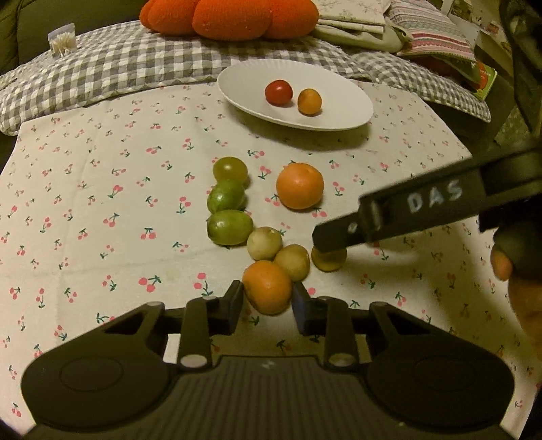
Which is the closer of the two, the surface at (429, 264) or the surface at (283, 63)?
surface at (429, 264)
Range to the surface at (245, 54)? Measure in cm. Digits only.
35.4
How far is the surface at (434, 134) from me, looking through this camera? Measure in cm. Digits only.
35.9
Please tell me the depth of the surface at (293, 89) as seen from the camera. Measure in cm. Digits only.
34.8
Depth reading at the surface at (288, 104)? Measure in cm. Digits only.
32.8
